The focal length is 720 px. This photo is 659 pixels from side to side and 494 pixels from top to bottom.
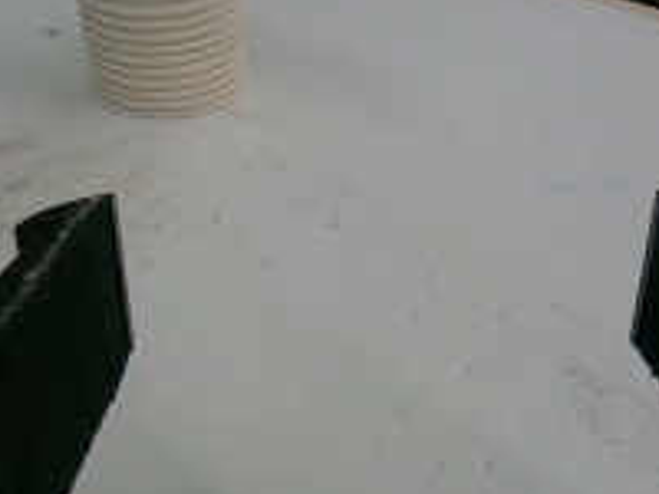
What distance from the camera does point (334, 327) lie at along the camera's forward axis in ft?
0.755

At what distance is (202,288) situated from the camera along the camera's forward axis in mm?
242

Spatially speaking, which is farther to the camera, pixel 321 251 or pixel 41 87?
pixel 41 87

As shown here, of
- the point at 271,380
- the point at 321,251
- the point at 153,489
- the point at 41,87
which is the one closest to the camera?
the point at 153,489

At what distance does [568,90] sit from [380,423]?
22.7cm

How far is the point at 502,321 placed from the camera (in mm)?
235

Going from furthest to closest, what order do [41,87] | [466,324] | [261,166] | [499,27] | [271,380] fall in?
[499,27] → [41,87] → [261,166] → [466,324] → [271,380]

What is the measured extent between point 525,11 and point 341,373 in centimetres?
30.2

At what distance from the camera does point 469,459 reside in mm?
194

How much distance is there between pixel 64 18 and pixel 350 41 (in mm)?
162

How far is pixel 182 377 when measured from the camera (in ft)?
0.697

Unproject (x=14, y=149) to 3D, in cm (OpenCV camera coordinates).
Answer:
(-13.3, -4.1, 30.2)

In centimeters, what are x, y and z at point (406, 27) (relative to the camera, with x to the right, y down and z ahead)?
(4.3, -12.3, 40.7)

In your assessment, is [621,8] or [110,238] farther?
[621,8]

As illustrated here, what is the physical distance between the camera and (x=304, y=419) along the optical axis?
20.2 centimetres

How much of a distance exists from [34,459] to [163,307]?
0.514 ft

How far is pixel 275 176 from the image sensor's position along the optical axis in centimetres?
29.3

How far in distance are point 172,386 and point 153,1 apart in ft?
0.541

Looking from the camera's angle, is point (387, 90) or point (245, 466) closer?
point (245, 466)

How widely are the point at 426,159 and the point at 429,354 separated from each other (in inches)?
4.33

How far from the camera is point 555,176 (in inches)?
11.81

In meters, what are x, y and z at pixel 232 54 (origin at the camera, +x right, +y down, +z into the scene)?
(-0.044, -0.087, 0.328)

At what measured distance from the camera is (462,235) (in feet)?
0.882
